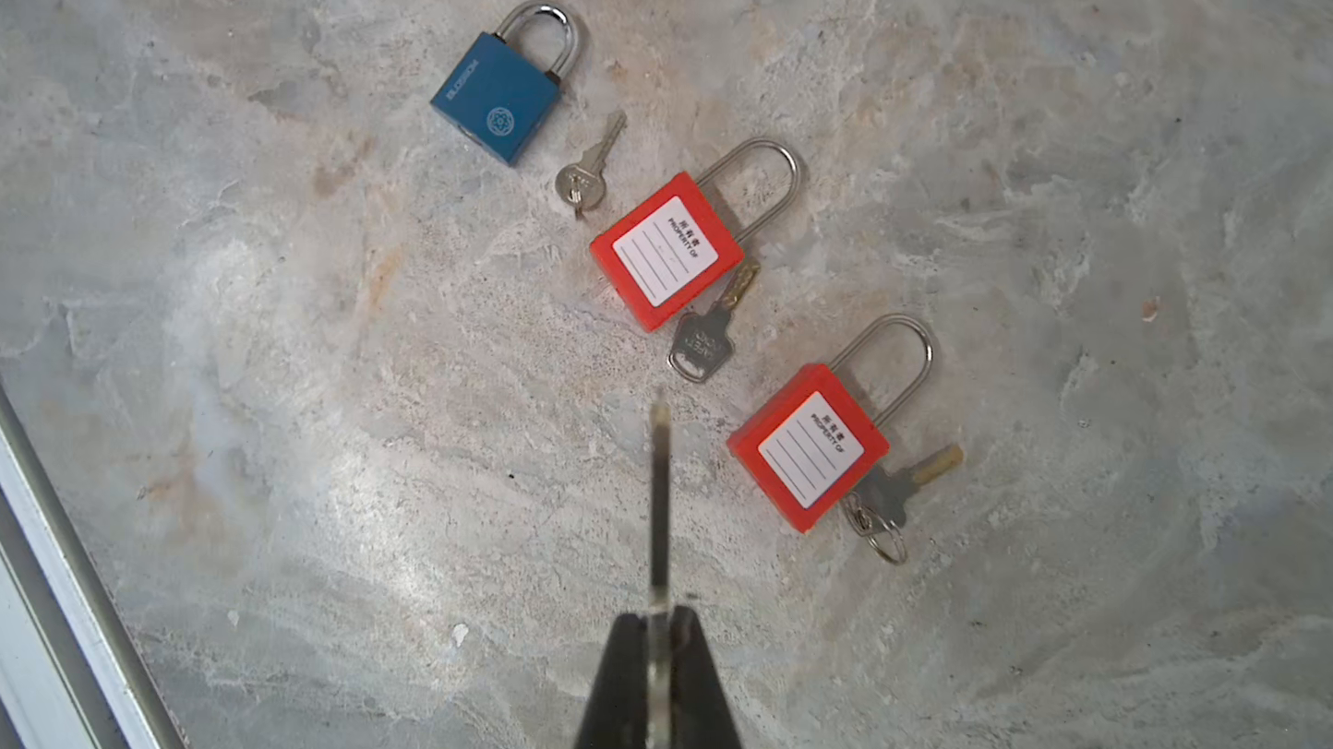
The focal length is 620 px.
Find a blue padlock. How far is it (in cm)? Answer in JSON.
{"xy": [496, 97], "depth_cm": 23.9}
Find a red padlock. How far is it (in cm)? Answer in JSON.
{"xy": [810, 443], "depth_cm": 22.9}
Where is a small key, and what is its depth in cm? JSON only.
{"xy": [699, 342], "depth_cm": 24.8}
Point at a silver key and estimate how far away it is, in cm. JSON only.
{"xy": [877, 500], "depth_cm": 24.4}
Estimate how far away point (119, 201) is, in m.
0.243
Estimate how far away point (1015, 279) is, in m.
0.260
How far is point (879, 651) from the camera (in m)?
0.243
